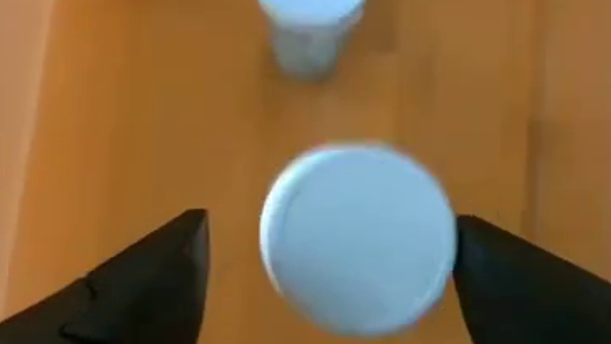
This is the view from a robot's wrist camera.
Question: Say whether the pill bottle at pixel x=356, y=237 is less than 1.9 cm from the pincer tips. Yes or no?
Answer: Yes.

